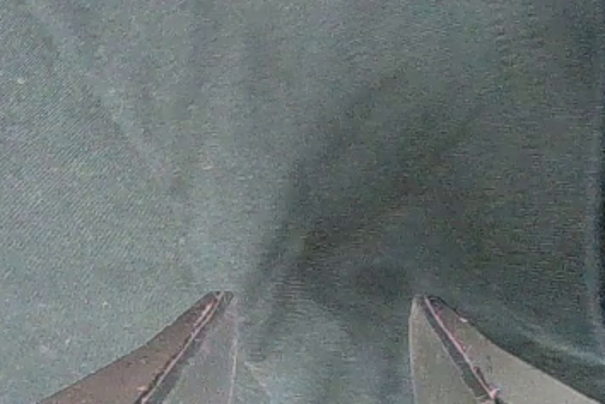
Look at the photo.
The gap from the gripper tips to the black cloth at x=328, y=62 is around 5.4 centimeters.
